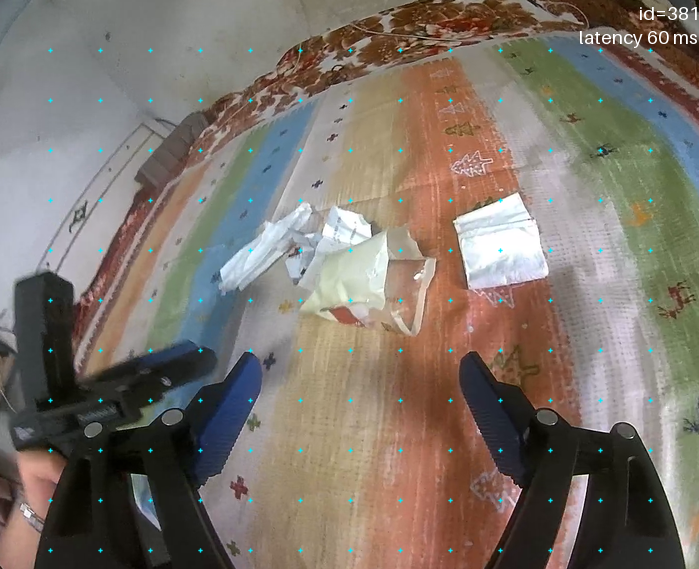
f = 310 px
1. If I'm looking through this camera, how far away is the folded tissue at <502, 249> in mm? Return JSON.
{"result_mm": 201}
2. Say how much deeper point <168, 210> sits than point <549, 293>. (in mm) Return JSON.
{"result_mm": 544}
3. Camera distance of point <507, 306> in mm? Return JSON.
{"result_mm": 190}
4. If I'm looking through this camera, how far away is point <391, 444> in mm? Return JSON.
{"result_mm": 175}
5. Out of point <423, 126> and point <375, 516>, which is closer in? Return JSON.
{"result": "point <375, 516>"}
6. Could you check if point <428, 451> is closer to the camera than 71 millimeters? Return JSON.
{"result": false}
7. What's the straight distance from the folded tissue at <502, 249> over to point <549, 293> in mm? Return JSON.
{"result_mm": 47}
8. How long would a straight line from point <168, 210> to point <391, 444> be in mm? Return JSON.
{"result_mm": 818}
